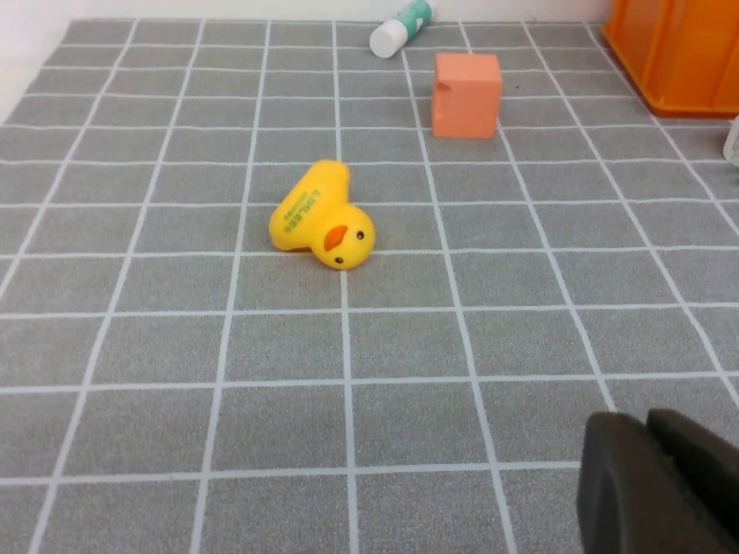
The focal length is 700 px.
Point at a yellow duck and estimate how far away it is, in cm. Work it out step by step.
Location: (316, 218)
Edge pixels: (292, 190), (369, 254)
Span in the image = √((369 - 292)² + (254 - 190)²) = 100 px
Physical span ≈ 4.4 cm
Distance from the camera = focal length × physical span / span in the image = 700 × 4.4 / 100 = 30.8 cm
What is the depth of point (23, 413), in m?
0.258
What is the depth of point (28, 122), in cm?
41.5
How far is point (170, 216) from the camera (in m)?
0.349
